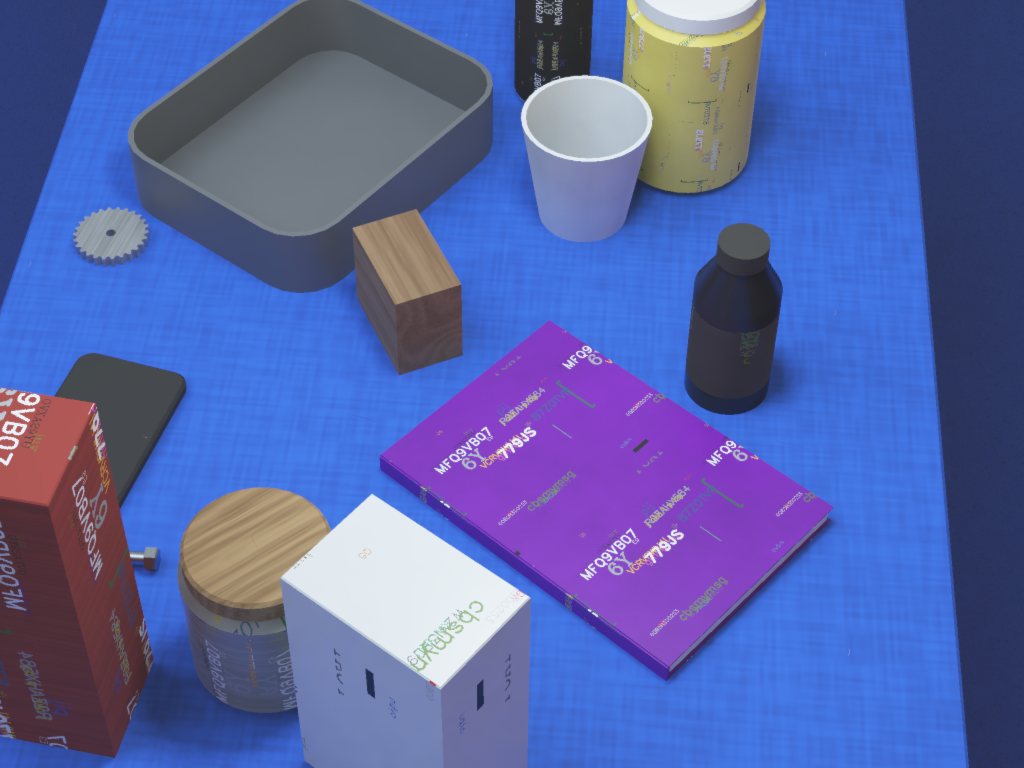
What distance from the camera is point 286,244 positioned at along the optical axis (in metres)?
1.253

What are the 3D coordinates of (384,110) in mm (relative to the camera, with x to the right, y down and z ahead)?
(-89, -190, 1399)

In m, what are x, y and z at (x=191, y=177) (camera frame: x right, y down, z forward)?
(-0.216, -0.139, 1.352)

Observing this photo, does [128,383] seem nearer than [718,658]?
No

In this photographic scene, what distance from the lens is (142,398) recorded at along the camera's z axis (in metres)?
1.212

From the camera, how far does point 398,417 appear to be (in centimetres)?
121.4

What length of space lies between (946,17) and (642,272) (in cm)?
147.7

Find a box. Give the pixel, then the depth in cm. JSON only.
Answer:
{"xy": [405, 650], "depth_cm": 90.7}

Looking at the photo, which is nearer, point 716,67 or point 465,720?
point 465,720

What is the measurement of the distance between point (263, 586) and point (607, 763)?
8.08 inches

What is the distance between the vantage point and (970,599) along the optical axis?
6.586 feet

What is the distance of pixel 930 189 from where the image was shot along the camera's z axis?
241.0cm

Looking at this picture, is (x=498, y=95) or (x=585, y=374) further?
(x=498, y=95)

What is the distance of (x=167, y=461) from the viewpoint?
3.904ft

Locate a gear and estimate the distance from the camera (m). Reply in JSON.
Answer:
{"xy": [111, 237], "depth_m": 1.306}

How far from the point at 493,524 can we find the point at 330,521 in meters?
0.096

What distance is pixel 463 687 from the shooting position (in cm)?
91.4

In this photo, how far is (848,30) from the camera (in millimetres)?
1466

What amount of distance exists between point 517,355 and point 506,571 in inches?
6.10
